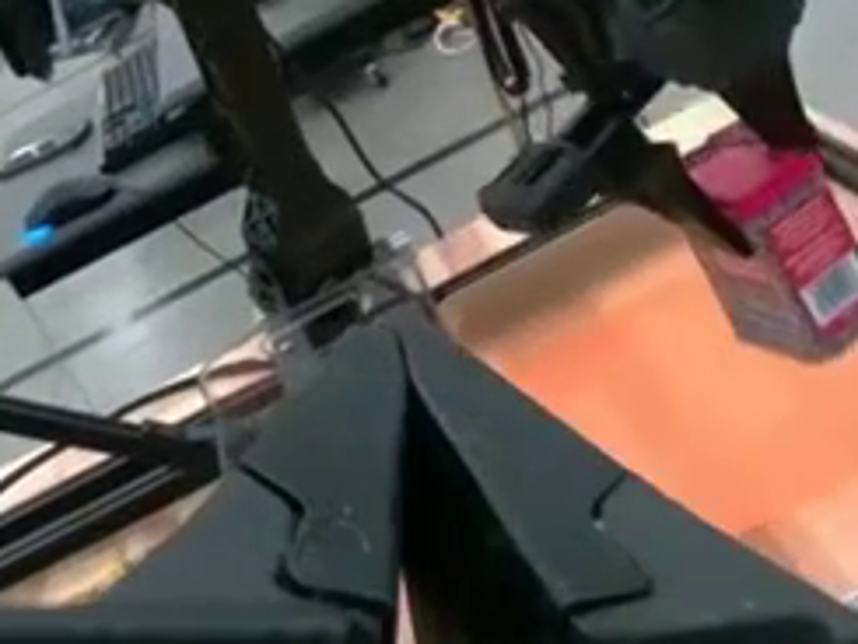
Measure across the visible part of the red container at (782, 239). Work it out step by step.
True size ≈ 10.5 cm
Opposite edges: (725, 132), (827, 358)
Size in the image = √((827 − 725)² + (358 − 132)²) = 248 px
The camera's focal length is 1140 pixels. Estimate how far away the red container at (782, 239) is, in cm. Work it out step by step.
Distance from the camera = focal length × true size / size in the image = 1140 × 10.5 / 248 = 48.3 cm
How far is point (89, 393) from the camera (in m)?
3.01
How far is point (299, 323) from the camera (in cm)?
82.9
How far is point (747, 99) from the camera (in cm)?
46.8
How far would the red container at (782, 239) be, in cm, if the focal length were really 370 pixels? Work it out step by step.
Distance from the camera = focal length × true size / size in the image = 370 × 10.5 / 248 = 15.7 cm
